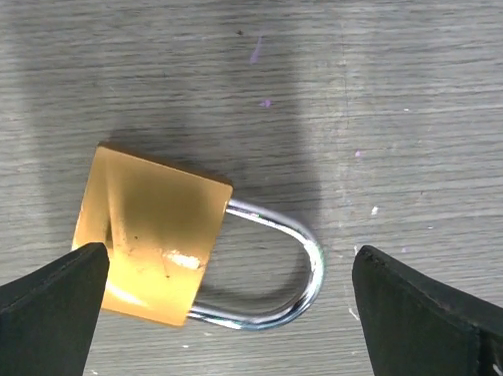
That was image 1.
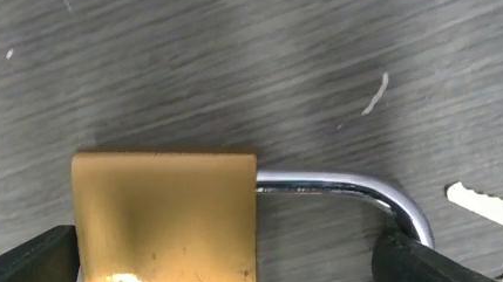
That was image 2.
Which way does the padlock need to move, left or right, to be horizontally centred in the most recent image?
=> Right
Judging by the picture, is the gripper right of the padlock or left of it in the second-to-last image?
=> Right
